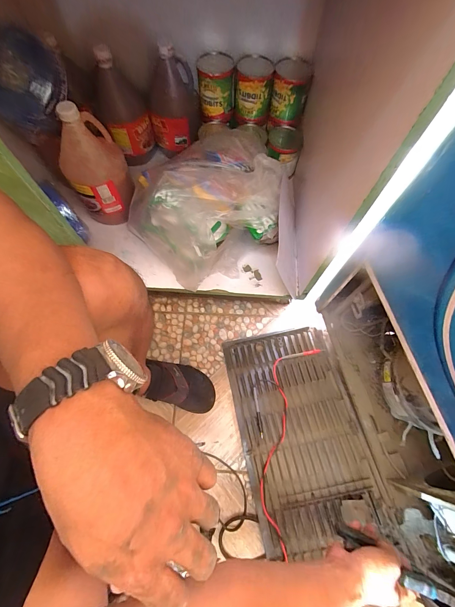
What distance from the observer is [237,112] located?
0.771 meters

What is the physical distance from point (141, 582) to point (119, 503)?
4.7 centimetres

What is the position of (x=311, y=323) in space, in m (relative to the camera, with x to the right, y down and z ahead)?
(0.247, 0.058, 0.799)

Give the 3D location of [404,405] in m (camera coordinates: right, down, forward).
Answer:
(0.344, 0.199, 0.528)

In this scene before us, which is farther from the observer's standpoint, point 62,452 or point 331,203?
point 331,203

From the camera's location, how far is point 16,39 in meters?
0.562

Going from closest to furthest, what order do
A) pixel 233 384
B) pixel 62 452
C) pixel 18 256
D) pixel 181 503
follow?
pixel 62 452 → pixel 181 503 → pixel 18 256 → pixel 233 384

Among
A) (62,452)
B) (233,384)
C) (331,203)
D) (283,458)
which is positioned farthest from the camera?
(331,203)

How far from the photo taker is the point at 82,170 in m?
0.623

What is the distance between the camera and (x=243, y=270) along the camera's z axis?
0.731 m

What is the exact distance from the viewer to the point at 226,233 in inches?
24.97

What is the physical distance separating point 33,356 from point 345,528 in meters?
0.549

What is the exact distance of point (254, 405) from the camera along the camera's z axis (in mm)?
686

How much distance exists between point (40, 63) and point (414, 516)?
3.947 ft

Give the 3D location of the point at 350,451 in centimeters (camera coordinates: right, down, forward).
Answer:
(27.8, 33.3, 61.6)

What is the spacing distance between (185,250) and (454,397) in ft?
1.737

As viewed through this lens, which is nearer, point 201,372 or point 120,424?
point 120,424

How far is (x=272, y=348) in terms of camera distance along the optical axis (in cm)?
74.1

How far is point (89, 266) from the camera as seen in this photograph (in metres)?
0.298

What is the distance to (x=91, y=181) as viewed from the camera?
639 millimetres

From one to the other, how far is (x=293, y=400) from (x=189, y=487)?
548 millimetres

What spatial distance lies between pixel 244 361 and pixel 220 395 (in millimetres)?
109
